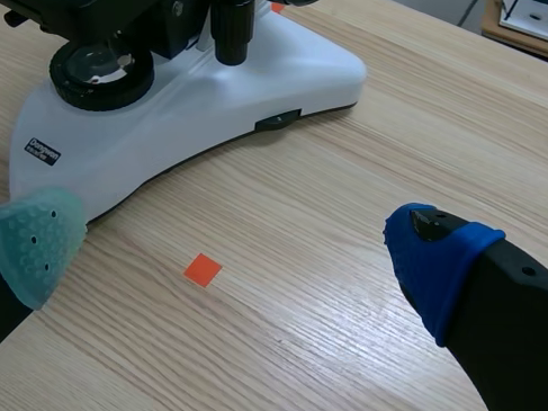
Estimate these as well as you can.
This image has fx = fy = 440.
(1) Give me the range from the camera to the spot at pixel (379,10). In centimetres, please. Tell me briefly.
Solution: Estimated at 49cm.
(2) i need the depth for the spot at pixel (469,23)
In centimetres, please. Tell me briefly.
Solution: The camera is 124cm from the spot at pixel (469,23).
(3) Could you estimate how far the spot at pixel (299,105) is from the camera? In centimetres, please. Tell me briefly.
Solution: About 36cm from the camera.
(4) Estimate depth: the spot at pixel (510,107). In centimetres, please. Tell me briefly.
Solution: 42cm or so.
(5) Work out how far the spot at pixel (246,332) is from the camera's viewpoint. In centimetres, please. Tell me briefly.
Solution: 28cm or so.
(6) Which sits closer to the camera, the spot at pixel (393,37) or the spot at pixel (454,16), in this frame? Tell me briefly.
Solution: The closer one is the spot at pixel (393,37).
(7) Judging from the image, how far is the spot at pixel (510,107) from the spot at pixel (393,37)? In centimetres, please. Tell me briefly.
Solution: approx 14cm
